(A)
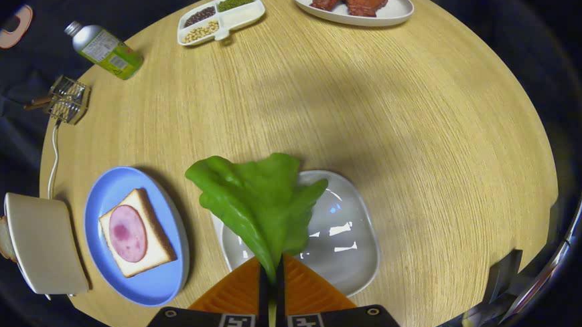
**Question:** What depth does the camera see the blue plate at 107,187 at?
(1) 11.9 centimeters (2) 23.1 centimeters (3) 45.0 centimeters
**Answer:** 2

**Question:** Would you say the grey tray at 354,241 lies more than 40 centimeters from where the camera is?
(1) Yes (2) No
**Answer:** 2

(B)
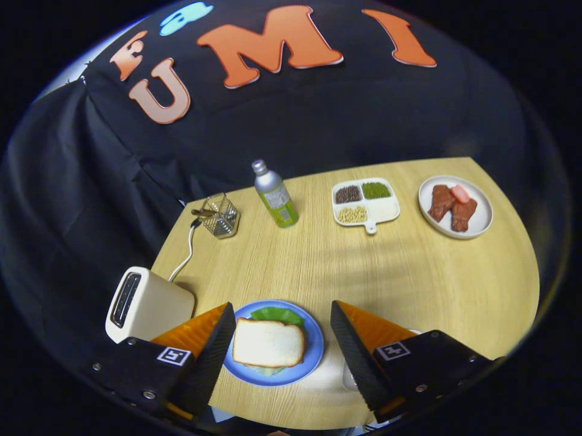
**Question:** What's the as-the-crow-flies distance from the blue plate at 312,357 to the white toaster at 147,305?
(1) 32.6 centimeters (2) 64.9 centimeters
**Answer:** 1

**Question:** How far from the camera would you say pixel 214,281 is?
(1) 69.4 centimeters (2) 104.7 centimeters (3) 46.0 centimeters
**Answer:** 3

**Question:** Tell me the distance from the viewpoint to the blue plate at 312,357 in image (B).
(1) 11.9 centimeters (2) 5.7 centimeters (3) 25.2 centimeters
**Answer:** 3

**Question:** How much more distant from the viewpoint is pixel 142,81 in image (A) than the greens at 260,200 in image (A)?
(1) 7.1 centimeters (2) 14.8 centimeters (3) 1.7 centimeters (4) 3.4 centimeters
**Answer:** 2

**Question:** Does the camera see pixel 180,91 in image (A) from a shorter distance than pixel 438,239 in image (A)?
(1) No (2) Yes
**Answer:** 1

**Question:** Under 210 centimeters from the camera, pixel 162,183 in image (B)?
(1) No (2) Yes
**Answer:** 2

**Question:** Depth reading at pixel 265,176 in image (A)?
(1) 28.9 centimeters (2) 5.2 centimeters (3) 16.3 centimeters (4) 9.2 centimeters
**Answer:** 3

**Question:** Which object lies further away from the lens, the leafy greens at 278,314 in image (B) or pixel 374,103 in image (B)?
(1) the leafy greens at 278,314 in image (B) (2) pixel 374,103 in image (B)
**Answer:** 2

